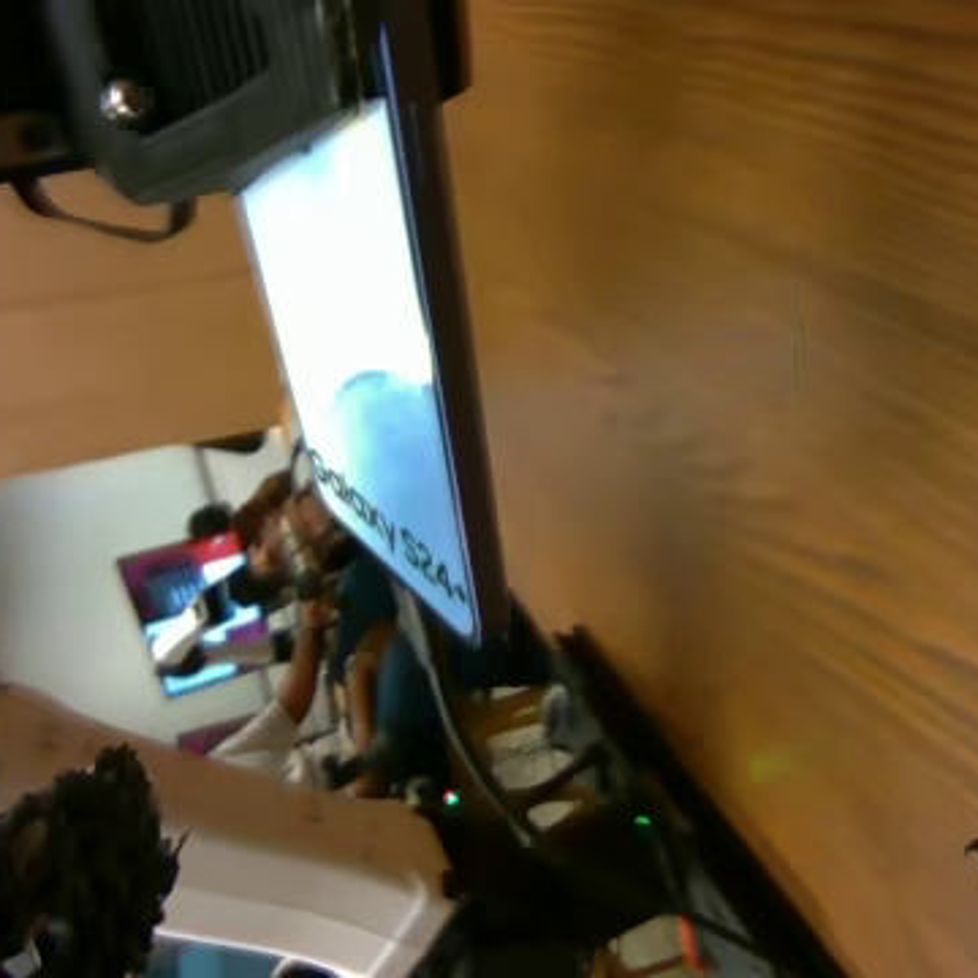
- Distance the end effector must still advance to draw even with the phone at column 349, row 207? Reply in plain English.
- Counting only the direction the gripper points, the phone at column 349, row 207 is ahead of the jaw tips by 63 millimetres.
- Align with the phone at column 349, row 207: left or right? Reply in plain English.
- To line up with the phone at column 349, row 207, the gripper must shift left.
